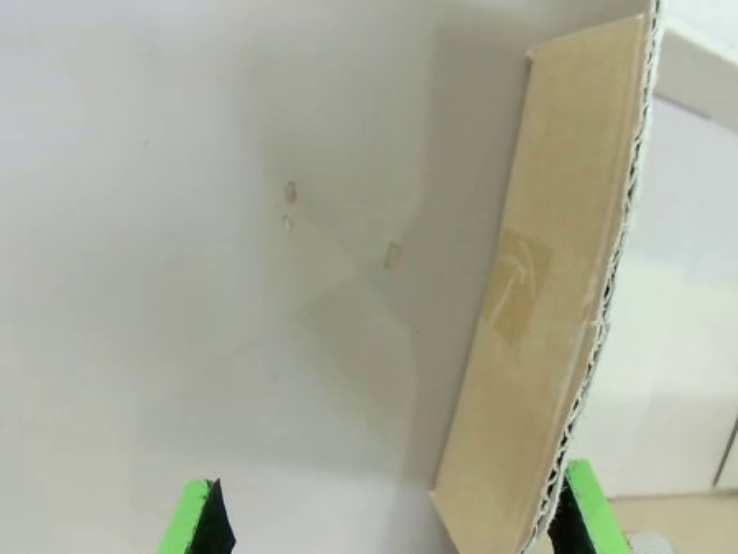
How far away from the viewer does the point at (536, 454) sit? 220 millimetres
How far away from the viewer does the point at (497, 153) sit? 294 millimetres
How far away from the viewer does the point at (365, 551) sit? 328 millimetres
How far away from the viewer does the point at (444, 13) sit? 275 millimetres
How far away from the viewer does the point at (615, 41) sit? 207 millimetres
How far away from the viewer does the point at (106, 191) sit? 261 millimetres
